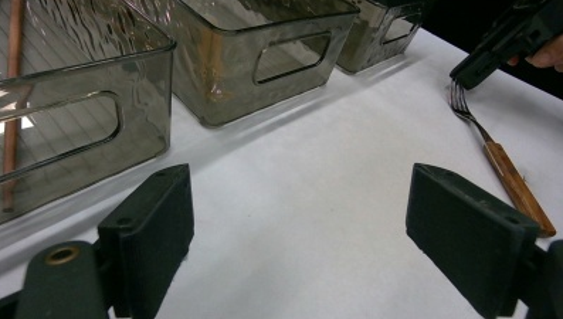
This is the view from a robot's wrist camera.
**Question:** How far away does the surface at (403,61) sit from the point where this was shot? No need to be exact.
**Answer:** 16 inches.

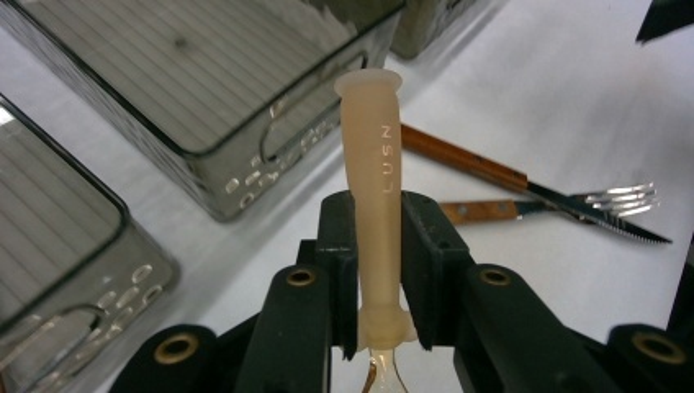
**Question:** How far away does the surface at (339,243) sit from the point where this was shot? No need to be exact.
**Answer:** 3 inches.

